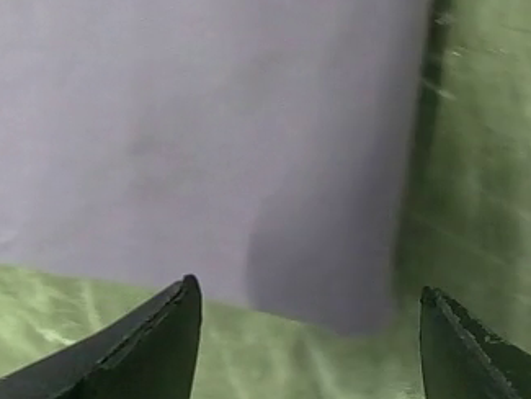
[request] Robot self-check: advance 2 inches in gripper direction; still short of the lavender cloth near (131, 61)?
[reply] Yes
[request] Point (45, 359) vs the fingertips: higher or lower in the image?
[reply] Lower
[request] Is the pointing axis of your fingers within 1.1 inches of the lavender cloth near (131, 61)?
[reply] No
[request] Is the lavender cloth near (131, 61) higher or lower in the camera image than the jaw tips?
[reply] Higher
